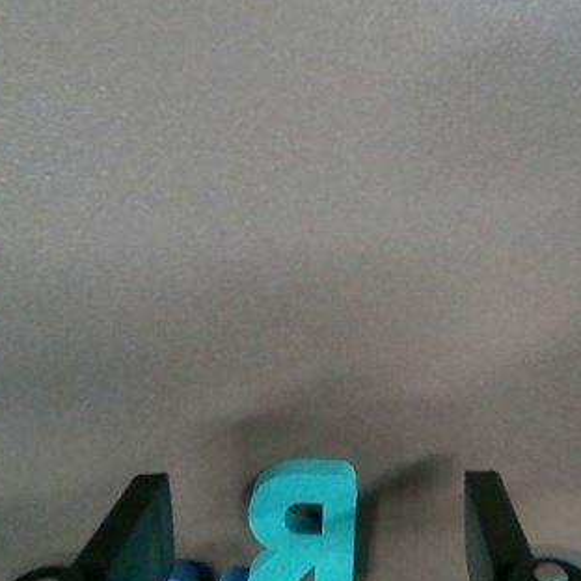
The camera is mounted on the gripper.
The real width of the light-blue letter at 300,544 is roughly 2.4 centimeters.
